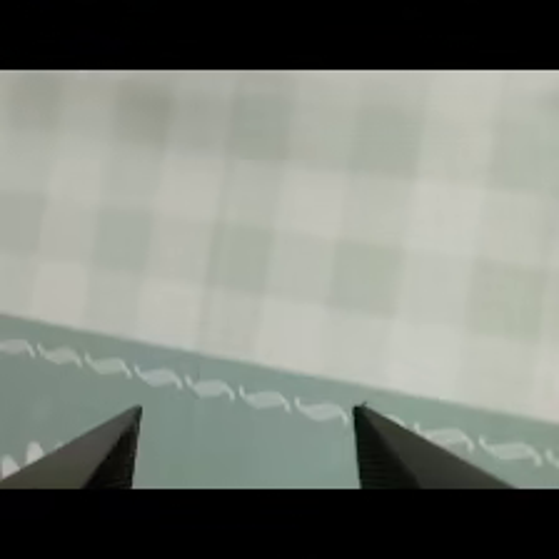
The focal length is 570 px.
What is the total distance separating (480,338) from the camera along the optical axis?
32.4 cm

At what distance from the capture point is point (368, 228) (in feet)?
1.123

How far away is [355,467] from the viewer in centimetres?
32.9

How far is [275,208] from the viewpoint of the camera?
1.164 ft

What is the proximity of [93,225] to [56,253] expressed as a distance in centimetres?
3.2

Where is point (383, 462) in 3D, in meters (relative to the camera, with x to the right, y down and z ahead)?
(0.041, 0.045, 0.168)

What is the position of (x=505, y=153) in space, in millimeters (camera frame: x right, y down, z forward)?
(151, -91, 331)

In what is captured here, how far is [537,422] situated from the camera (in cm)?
31.2

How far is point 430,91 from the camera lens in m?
0.339

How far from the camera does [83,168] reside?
1.257ft

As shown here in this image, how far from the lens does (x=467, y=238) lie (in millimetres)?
331

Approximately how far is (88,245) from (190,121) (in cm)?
10.6

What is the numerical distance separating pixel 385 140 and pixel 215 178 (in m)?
0.106

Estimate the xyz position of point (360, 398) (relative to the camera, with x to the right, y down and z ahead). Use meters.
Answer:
(0.069, 0.051, 0.334)

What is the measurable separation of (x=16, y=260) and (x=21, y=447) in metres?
0.125

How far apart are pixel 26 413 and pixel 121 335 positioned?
0.272ft

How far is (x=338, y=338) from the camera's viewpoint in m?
0.340

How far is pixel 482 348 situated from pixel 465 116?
13.6 centimetres
